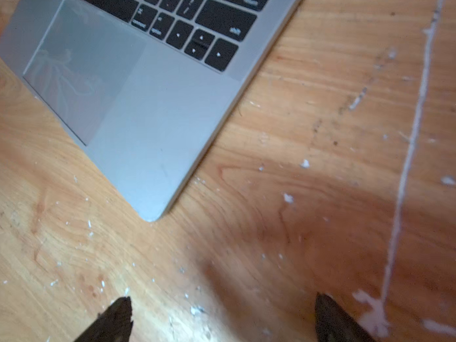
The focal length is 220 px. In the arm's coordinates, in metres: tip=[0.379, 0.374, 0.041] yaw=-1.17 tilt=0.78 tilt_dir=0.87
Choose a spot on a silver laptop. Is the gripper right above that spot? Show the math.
Silver laptop: at (140, 65)
Spot straight below the gripper: (241, 297)
Gap right in the picture ≈ -0.073 m
Gap up in the picture ≈ 0.142 m
Picture right, in the arm's axes = (cos(yaw), sin(yaw)) = (cos(-1.17), sin(-1.17)) = (0.390, -0.921)
Picture up, in the arm's axes = (-sin(yaw), cos(yaw)) = (0.921, 0.390)
Move = gap right × picture right + gap up × picture up = -0.073 × (0.390, -0.921) + 0.142 × (0.921, 0.390) = (0.102, 0.123) m
Goal = tip + move = (0.379, 0.374) + (0.102, 0.123) = (0.481, 0.497) m
Length of the move = √(0.102² + 0.123²) = 0.160 m
Lined up (within 0.02 m)? 0.160 ≥ 0.02, so no
